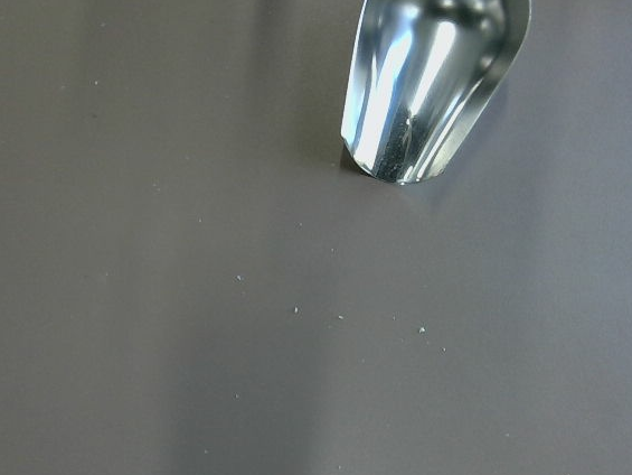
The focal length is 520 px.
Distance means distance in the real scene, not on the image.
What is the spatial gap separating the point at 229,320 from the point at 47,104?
0.650ft

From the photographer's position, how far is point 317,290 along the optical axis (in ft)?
1.09

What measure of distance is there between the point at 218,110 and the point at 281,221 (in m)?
0.09

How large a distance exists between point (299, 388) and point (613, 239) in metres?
0.22

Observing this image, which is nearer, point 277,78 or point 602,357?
point 602,357

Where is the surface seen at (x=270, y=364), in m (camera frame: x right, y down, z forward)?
(-0.029, 0.081, 0.330)

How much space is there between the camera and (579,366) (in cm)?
31.3

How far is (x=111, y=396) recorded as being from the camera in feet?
1.11

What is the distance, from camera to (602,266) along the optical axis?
1.043 ft

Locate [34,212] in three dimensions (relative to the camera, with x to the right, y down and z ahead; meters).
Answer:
(-0.192, -0.017, 0.355)

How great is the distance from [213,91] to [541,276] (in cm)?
24.6

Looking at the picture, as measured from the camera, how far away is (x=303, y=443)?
0.32 metres

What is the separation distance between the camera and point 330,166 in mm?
340

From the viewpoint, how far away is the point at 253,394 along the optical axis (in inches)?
12.97

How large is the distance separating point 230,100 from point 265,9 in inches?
2.66

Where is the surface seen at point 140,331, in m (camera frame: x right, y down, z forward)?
(-0.115, 0.061, 0.340)

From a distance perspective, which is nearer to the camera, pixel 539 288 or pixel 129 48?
pixel 539 288

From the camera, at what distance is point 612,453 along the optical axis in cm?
30.7

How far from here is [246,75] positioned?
0.35m

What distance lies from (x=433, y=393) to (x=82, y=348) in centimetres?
22.9
